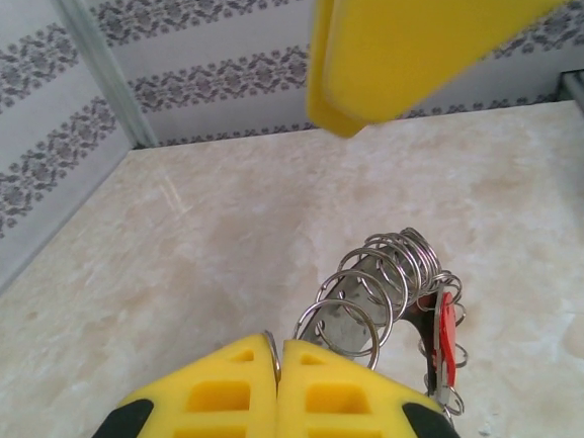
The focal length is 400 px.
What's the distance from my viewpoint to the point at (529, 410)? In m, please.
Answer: 0.266 m.
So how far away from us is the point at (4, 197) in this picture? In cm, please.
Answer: 55.5 cm.
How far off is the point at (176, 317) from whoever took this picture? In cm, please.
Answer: 40.3 cm.
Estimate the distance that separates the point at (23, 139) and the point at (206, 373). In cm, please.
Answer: 66.4 cm.
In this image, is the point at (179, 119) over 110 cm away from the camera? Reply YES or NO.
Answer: NO.
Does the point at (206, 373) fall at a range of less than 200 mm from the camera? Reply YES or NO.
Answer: YES.
